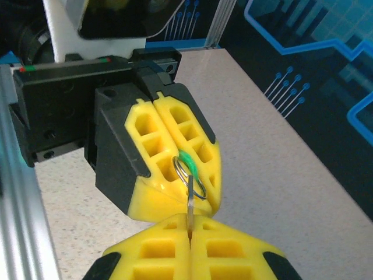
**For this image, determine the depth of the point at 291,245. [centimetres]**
50.3 centimetres.

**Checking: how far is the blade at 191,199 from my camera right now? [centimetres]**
8.4 centimetres.

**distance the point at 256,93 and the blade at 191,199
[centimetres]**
76.4 centimetres.

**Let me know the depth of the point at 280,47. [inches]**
27.7 inches.

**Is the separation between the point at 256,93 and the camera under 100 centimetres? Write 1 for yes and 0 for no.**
1

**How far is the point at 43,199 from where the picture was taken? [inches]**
16.5 inches.

